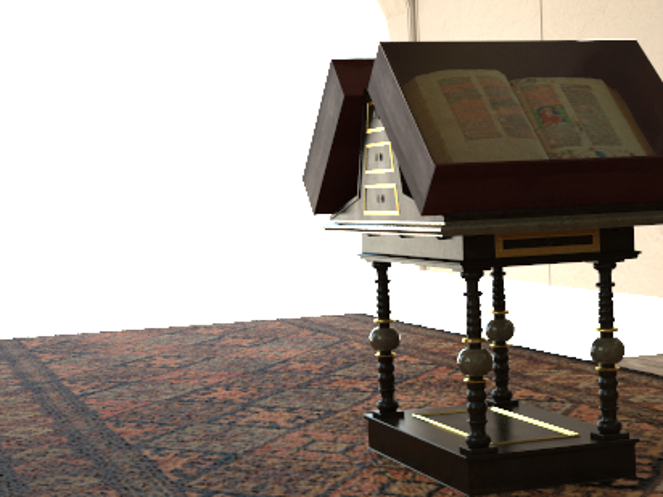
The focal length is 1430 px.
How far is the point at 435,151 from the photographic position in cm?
568

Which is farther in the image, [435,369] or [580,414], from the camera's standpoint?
[435,369]

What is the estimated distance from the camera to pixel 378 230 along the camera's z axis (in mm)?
6480

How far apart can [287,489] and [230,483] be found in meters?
0.34

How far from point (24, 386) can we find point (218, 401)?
1.91m

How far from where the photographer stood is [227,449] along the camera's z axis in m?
7.43

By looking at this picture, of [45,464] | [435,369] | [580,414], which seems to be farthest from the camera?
[435,369]

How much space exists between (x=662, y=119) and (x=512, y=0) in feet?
45.0

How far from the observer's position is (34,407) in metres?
9.34

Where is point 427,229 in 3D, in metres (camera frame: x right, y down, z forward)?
(0.40, -0.08, 5.89)

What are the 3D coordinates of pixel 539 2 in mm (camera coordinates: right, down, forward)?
(2686, -3161, 18445)

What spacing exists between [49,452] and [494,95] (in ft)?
10.5

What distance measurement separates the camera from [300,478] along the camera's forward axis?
6.58 metres

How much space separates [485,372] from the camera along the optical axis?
19.7ft

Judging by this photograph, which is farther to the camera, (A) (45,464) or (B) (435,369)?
(B) (435,369)

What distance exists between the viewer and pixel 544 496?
594cm

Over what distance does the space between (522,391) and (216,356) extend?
3600 millimetres

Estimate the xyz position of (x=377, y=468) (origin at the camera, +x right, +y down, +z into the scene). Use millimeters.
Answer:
(218, 1045, 6713)

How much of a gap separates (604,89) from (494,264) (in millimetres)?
932

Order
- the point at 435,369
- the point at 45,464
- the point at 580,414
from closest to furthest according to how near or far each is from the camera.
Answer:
1. the point at 45,464
2. the point at 580,414
3. the point at 435,369

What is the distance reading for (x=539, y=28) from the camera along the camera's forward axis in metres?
18.5

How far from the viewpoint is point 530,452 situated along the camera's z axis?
6.05 metres
